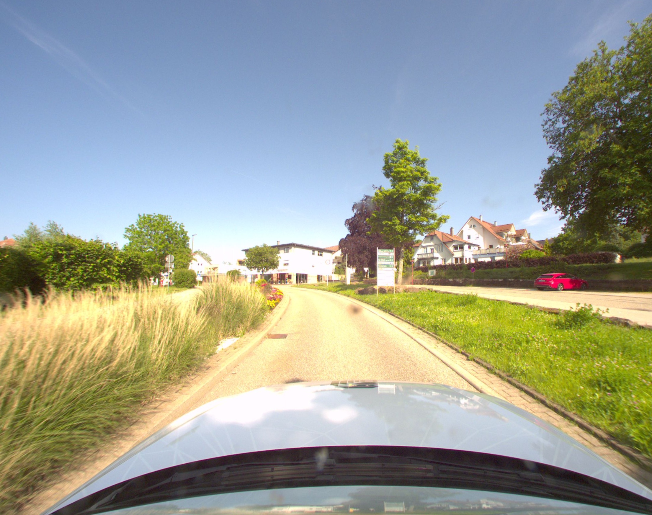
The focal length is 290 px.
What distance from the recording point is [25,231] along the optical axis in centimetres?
2256

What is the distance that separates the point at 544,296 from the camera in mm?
16284

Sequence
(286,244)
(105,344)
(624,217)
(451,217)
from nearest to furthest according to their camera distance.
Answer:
(105,344) < (451,217) < (624,217) < (286,244)

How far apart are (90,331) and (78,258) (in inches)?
558

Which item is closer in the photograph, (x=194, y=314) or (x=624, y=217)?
(x=194, y=314)

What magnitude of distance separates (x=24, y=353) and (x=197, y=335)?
83.8 inches

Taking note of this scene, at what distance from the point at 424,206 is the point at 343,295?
8340 mm

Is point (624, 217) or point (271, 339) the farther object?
point (624, 217)

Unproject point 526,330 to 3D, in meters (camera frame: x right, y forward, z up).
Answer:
(4.07, 5.40, -1.47)

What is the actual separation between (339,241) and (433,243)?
66.2ft

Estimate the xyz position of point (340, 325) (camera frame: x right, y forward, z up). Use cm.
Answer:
(47, 849, -202)

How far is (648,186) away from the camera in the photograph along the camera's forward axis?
18074 millimetres

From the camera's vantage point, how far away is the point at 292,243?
210 feet

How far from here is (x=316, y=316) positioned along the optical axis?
10542 mm

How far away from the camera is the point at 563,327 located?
540cm

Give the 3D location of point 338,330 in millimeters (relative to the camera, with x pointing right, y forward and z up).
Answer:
(370, 7688, -1967)

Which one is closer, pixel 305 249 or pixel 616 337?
pixel 616 337

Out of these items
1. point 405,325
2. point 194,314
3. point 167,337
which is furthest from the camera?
point 405,325

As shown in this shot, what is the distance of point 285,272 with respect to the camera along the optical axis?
6536cm

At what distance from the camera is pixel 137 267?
1997 centimetres

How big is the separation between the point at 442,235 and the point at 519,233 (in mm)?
27815

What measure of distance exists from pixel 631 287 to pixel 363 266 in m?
35.2

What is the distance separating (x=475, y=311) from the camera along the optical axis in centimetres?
763
